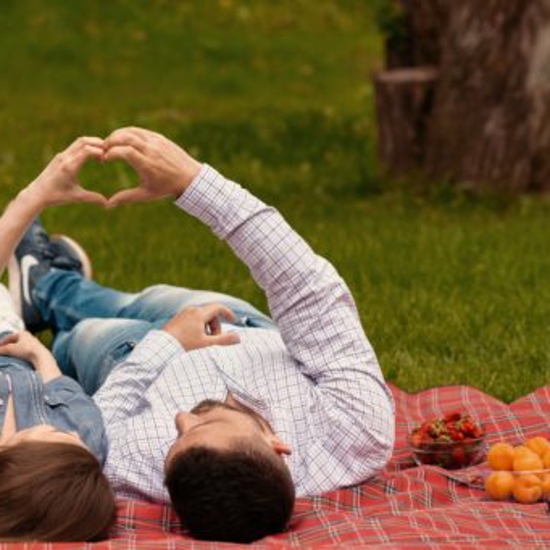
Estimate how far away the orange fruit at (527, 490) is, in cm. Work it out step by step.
Edge pixels: (512, 490), (542, 490)
Real size ≈ 8.1 cm
Size in the image = 542 − 512 = 30 px
Focal length ≈ 1480 px
Distance = focal length × real size ÷ size in the image = 1480 × 8.1 ÷ 30 = 399.6 cm
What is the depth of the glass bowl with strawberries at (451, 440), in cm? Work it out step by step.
Edge pixels: (409, 439), (485, 439)
Real size ≈ 22.2 cm
Size in the image = 485 − 409 = 76 px
Distance = focal length × real size ÷ size in the image = 1480 × 22.2 ÷ 76 = 432.3 cm
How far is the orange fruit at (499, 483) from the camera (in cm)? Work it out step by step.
Edge pixels: (484, 484), (514, 484)
Real size ≈ 8.1 cm
Size in the image = 514 − 484 = 30 px
Distance = focal length × real size ÷ size in the image = 1480 × 8.1 ÷ 30 = 399.6 cm
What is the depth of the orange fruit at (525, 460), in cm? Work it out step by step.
Edge pixels: (512, 462), (542, 462)
Real size ≈ 7.9 cm
Size in the image = 542 − 512 = 30 px
Distance = focal length × real size ÷ size in the image = 1480 × 7.9 ÷ 30 = 389.7 cm
